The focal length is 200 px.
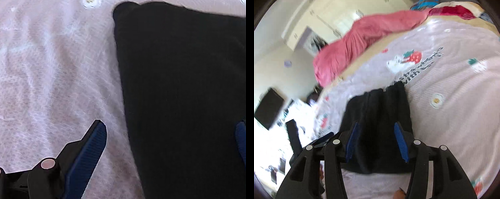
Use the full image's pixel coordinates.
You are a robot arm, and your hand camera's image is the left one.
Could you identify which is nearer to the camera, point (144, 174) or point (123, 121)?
point (144, 174)

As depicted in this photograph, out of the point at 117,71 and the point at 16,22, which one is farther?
the point at 16,22

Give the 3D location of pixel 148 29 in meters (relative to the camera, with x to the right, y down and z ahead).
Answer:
(0.022, -0.065, 0.178)

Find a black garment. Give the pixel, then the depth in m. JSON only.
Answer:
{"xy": [203, 93], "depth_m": 0.137}

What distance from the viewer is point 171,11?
7.48 inches

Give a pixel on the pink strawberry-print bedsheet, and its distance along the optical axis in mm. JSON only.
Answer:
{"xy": [22, 44], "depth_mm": 230}

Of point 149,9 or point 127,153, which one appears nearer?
point 127,153

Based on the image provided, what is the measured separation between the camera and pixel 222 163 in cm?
11.2

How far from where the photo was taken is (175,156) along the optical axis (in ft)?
0.400

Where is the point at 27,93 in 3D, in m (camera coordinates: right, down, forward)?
(-0.102, -0.003, 0.199)

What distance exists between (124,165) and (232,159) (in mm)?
86

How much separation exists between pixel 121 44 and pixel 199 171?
12.6 centimetres

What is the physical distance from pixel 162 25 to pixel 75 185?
0.508 ft

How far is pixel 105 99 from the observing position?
19.4 centimetres

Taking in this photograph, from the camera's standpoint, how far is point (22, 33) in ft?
0.778

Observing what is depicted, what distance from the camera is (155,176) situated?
0.394 ft

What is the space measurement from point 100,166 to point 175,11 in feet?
0.548

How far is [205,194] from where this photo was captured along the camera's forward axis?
0.350 feet

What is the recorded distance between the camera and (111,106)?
0.191 metres
